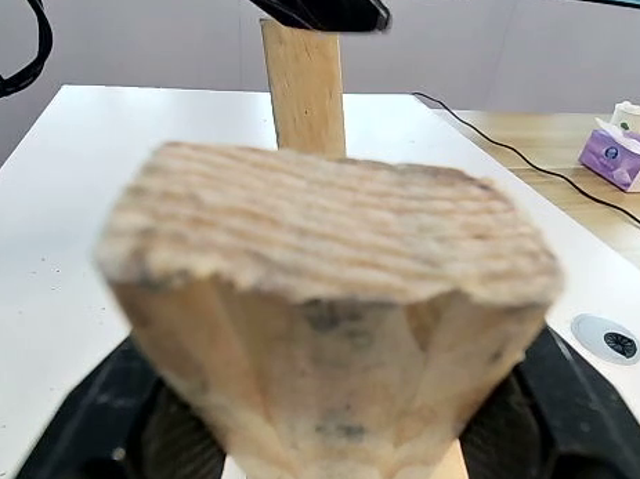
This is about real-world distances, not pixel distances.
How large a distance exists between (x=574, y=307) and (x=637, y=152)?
1.318 feet

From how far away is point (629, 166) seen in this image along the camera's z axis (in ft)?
2.141

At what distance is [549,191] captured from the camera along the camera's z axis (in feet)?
2.080

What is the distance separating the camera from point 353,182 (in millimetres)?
60

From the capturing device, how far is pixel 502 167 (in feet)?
2.141

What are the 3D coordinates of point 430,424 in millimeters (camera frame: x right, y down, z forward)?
(17, 29, 64)

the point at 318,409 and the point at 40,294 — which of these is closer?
the point at 318,409

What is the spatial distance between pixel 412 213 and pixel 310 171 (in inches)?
0.62

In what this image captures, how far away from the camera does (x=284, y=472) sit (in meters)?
0.073

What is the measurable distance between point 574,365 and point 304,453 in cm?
4.4

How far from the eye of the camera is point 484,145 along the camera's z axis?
0.770 metres

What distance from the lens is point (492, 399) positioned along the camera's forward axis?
0.063 m

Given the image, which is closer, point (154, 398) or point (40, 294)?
point (154, 398)

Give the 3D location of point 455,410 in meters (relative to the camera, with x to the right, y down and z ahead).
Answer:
(0.021, 0.026, 0.063)

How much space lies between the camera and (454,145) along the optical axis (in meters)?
0.717

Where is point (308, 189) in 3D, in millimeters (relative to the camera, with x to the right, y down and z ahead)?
(-1, -7, 59)

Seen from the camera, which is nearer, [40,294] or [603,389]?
[603,389]

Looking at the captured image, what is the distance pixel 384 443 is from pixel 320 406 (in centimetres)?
1.5

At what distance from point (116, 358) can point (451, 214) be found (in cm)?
5.4

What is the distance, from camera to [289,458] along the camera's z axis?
6.9 cm

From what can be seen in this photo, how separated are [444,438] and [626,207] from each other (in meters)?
0.690
